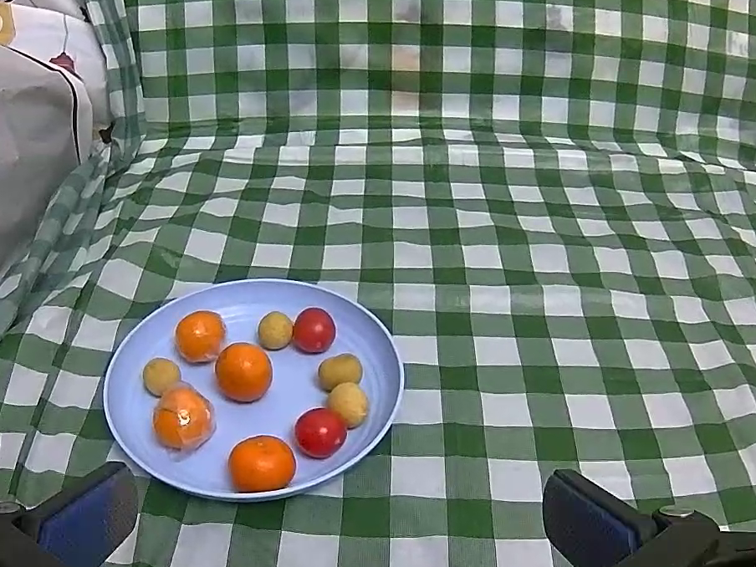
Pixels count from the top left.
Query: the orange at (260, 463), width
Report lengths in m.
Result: 0.037 m wide.
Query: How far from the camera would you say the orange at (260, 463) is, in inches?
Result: I'd say 13.5 in.
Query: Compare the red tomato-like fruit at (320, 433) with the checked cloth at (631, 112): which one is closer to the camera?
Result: The red tomato-like fruit is closer to the camera.
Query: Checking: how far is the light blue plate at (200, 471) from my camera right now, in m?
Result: Around 0.363 m.
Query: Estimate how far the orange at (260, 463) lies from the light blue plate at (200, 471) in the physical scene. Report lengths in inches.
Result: Approximately 1.8 in.
